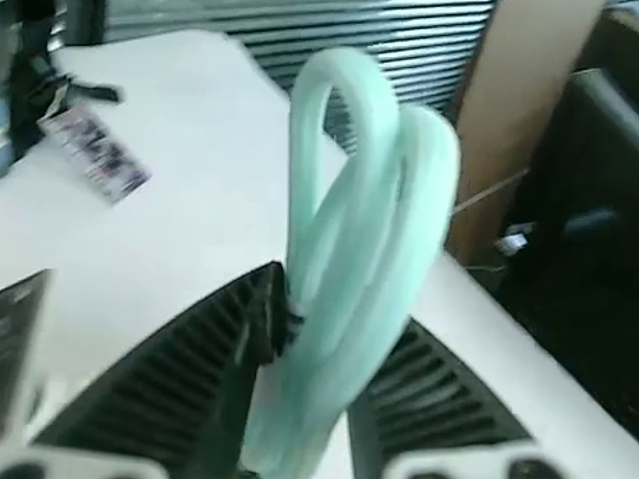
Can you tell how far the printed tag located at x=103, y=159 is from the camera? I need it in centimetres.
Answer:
58.0 cm
